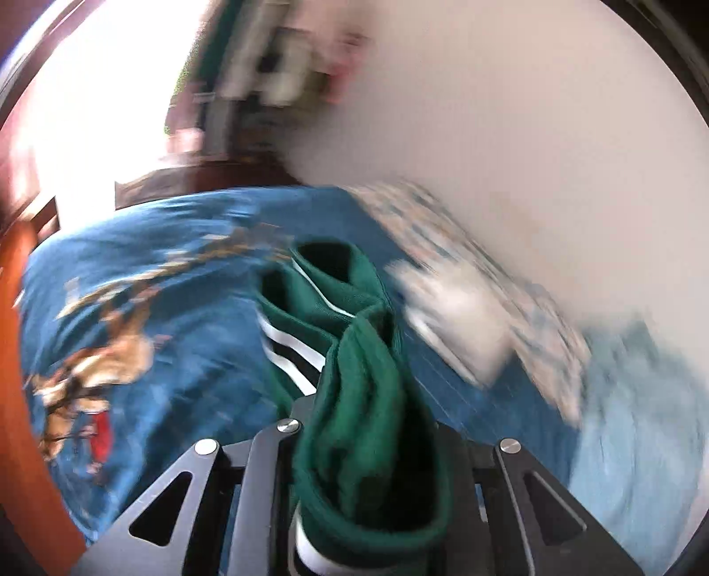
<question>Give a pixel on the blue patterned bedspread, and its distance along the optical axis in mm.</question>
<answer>(146, 275), 345 mm</answer>
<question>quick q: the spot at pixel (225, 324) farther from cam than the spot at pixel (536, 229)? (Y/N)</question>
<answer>N</answer>
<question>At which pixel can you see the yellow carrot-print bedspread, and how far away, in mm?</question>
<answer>no yellow carrot-print bedspread in this image</answer>
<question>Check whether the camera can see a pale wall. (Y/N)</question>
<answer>Y</answer>
